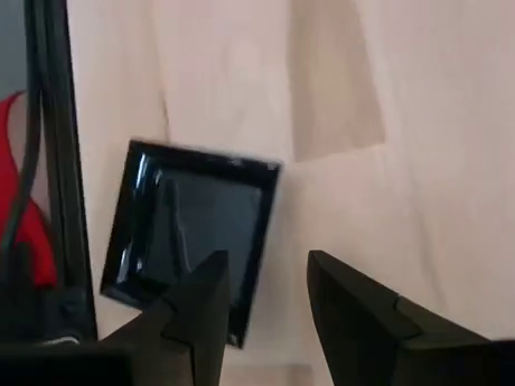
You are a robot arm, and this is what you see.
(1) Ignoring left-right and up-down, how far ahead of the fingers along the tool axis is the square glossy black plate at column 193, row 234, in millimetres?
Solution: Estimated 31 millimetres.
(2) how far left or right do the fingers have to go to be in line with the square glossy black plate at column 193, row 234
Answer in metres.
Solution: Should be 0.028 metres to the left.
